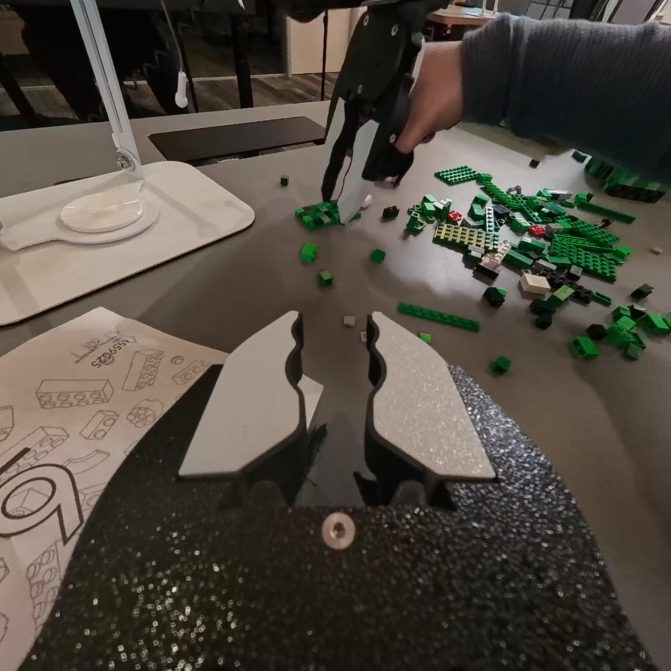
Question: I want the depth gap: how far behind the point at (359, 231) is the point at (103, 7)?
Answer: 69.1 cm

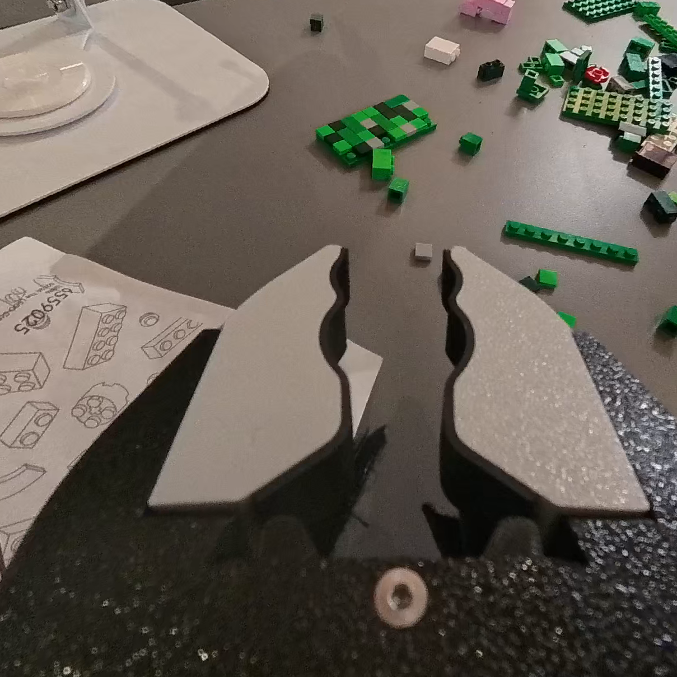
Question: I want the depth gap: how far behind the point at (549, 477) is the point at (539, 50)?
Answer: 22.8 cm

